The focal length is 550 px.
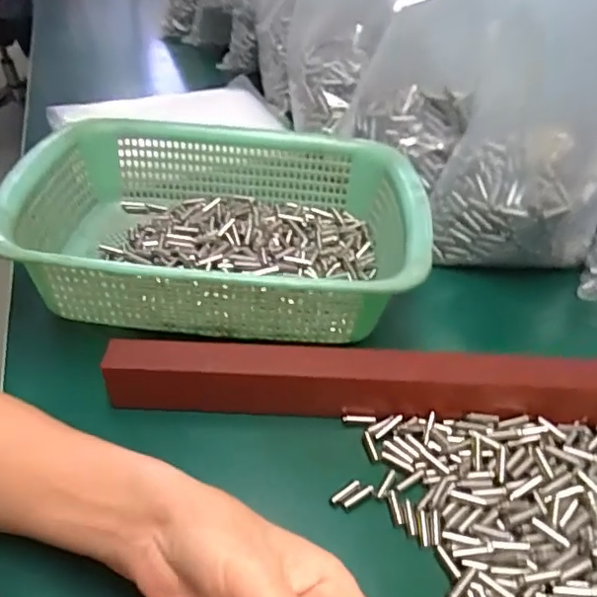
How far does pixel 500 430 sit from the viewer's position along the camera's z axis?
1.123ft

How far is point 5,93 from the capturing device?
236.0 cm

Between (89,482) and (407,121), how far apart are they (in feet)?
1.33

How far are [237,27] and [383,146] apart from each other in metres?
0.42

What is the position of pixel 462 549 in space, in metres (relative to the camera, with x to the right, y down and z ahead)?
(0.087, 0.133, 0.279)

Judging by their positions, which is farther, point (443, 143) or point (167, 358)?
point (443, 143)

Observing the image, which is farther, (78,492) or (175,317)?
(175,317)

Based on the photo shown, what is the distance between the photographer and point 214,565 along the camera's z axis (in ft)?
0.63

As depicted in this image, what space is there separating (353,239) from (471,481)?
0.24 m

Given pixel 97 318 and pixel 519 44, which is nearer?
pixel 97 318

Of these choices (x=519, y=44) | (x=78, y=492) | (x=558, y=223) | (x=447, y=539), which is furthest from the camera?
(x=519, y=44)

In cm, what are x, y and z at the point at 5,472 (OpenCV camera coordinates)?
(-14.1, 8.4, 24.7)

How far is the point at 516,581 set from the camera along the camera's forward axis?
0.853 feet

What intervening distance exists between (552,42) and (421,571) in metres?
0.43

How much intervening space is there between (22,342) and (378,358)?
0.26 m

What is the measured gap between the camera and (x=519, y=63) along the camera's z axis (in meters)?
0.51

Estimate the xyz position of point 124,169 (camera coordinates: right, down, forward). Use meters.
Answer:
(-0.159, -0.113, 0.517)

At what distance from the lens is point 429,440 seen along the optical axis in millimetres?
336

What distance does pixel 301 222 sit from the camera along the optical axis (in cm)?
47.2

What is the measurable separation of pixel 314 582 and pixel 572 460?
7.81 inches

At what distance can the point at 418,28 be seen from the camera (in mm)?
495

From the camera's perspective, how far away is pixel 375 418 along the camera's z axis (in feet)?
1.15

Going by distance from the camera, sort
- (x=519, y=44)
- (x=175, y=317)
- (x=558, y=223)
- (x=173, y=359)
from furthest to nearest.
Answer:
(x=519, y=44)
(x=558, y=223)
(x=175, y=317)
(x=173, y=359)
